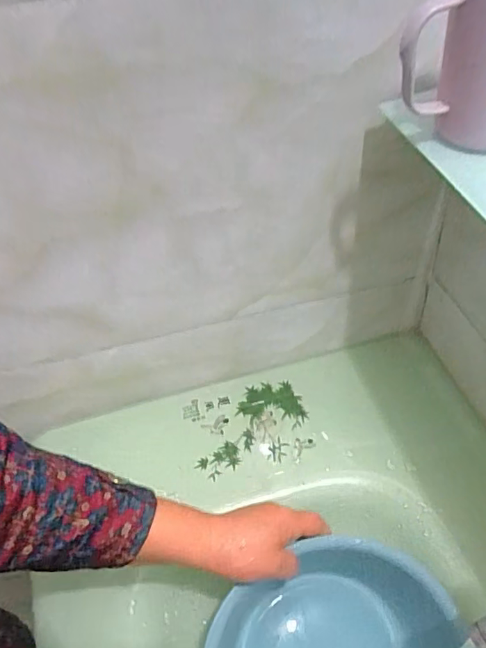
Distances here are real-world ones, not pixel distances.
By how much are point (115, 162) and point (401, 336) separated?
416 millimetres

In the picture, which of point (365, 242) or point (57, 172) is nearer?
point (57, 172)

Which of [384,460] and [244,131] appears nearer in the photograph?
[244,131]

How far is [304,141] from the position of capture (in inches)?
20.87

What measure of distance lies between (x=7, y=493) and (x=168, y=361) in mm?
319

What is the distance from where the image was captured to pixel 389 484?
54.9 centimetres

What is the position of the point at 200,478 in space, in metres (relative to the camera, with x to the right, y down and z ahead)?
(-0.047, 0.182, 0.568)

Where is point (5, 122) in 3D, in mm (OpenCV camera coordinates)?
(-171, -135, 445)

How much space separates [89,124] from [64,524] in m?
0.30

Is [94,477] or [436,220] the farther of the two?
[436,220]

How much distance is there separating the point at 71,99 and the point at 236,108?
129mm

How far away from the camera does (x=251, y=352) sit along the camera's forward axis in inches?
26.82

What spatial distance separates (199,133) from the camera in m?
0.49

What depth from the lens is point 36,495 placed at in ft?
1.13

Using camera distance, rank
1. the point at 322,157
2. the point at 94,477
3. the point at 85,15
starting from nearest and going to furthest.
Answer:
the point at 94,477
the point at 85,15
the point at 322,157

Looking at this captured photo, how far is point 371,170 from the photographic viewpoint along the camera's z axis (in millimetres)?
568

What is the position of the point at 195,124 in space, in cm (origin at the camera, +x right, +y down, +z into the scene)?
(-3.5, -15.1, 48.4)

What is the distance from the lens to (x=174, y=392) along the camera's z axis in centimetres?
66.6

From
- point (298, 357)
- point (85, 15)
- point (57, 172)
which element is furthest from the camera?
point (298, 357)

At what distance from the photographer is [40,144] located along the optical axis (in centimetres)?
46.2

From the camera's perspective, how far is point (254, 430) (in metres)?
0.61

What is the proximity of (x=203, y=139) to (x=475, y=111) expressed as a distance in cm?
21.8

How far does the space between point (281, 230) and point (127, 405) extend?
0.28m
